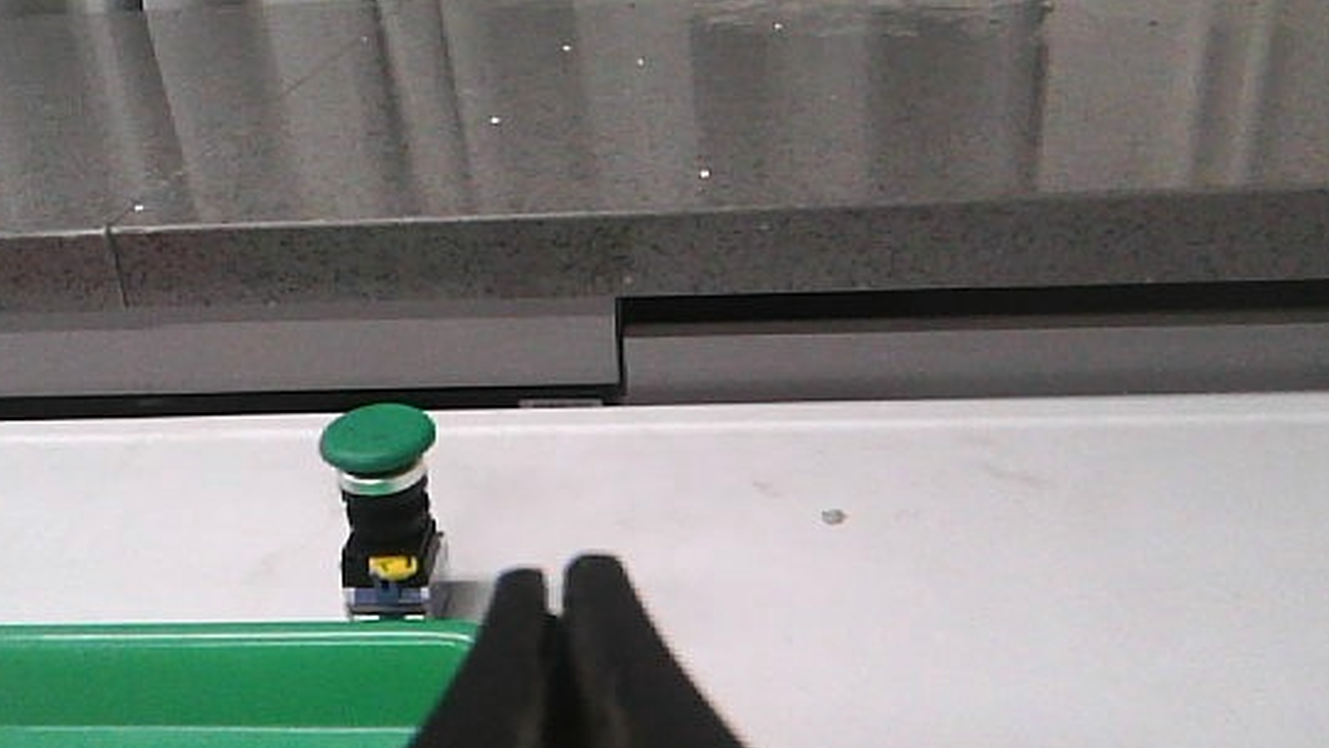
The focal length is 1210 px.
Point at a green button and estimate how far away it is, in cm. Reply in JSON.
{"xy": [377, 439], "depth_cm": 39.7}
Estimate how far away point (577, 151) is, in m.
0.607
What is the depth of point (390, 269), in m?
0.537
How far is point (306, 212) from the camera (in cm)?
54.9
